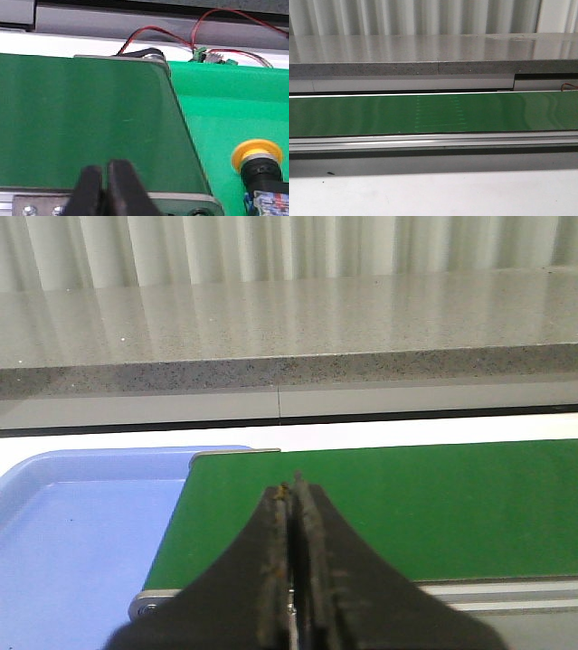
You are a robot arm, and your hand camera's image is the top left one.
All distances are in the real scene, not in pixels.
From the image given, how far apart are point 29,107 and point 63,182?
0.238ft

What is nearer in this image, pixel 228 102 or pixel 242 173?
pixel 242 173

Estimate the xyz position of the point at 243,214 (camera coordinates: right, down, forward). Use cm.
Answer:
(7.0, 7.6, 36.5)

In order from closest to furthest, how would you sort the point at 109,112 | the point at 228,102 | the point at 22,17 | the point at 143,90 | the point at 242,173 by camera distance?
the point at 109,112
the point at 143,90
the point at 242,173
the point at 228,102
the point at 22,17

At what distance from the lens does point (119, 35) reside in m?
0.577

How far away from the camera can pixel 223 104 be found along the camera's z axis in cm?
48.3

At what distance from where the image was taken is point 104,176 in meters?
0.217

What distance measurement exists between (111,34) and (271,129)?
0.723 feet

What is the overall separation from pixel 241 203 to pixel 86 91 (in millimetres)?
142

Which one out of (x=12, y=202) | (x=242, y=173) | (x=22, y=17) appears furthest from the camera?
(x=22, y=17)

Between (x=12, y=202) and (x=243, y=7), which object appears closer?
(x=12, y=202)

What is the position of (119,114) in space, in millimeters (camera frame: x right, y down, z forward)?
(-17, 4, 325)

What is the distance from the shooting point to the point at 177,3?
21.56 inches

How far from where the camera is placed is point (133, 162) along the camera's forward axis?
0.286 m

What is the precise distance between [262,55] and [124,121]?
32.6cm

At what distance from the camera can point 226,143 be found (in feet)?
1.416

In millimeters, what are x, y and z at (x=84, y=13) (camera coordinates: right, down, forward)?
(-70, -111, 555)

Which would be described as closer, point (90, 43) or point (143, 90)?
point (143, 90)

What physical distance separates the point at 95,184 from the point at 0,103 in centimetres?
23.0

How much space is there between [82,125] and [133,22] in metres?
0.285

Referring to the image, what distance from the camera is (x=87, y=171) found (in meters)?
0.108

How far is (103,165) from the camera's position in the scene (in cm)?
27.8

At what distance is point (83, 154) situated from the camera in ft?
0.933
